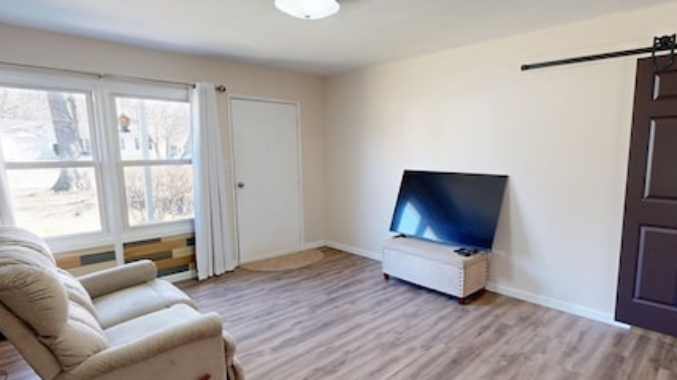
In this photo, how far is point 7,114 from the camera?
3308mm

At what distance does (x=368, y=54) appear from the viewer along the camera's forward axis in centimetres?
388

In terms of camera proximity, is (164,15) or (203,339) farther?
(164,15)

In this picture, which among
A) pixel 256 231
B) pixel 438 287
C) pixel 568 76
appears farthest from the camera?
pixel 256 231

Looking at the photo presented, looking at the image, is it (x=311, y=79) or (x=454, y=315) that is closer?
(x=454, y=315)

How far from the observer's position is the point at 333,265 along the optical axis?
4.51 meters

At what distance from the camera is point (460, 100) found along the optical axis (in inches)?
142

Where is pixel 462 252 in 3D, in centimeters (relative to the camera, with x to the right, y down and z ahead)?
(115, 58, 342)

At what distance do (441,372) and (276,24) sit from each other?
268cm

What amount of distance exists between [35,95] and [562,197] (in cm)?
427

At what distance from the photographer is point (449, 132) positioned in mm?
3725

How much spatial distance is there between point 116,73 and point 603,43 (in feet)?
13.0

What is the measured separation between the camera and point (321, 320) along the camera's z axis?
307cm

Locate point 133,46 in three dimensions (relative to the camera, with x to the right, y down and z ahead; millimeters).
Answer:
(-1774, -1265, 3742)

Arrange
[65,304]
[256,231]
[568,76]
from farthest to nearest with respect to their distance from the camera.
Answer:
[256,231]
[568,76]
[65,304]

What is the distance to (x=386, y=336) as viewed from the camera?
2769mm

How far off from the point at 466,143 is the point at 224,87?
8.42 ft

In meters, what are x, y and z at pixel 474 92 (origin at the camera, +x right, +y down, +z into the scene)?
(1.28, -0.89, 3.47)

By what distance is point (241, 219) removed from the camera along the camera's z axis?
180 inches

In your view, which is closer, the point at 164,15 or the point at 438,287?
the point at 164,15

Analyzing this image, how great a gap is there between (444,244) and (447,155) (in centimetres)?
88

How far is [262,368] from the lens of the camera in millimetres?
2458

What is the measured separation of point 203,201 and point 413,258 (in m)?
2.18
